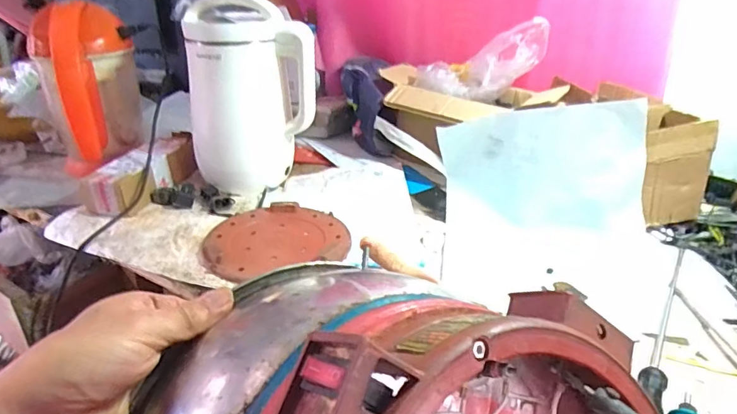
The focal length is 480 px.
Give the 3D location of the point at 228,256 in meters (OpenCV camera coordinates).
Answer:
(-0.181, 0.064, 0.611)

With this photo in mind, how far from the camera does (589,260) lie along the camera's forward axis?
0.65m

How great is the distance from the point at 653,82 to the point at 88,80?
3.128ft

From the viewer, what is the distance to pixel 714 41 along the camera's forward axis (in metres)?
0.80

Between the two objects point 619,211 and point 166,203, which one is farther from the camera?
point 166,203

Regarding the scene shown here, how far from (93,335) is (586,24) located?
886 millimetres

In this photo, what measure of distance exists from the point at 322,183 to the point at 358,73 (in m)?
0.22

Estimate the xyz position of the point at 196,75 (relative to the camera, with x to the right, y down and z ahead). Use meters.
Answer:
(-0.270, -0.207, 0.723)

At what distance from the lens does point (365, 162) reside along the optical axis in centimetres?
88.1

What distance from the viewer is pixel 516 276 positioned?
618mm

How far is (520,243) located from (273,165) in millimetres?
412

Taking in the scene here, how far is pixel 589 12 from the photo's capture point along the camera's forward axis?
83.8 centimetres

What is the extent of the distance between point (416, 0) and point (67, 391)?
83.3 centimetres

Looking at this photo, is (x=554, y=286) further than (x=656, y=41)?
No

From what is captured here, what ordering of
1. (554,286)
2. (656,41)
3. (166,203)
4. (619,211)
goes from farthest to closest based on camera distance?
(656,41)
(166,203)
(619,211)
(554,286)

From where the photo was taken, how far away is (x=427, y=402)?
0.581 feet

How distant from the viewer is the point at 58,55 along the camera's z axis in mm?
718

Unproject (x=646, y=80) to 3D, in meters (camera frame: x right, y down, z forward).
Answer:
(0.473, -0.218, 0.844)

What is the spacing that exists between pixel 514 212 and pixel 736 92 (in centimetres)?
43.7

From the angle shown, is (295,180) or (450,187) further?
(295,180)

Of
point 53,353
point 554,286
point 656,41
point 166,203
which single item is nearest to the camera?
point 53,353

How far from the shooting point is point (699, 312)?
0.56m

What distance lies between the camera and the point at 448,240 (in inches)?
27.09
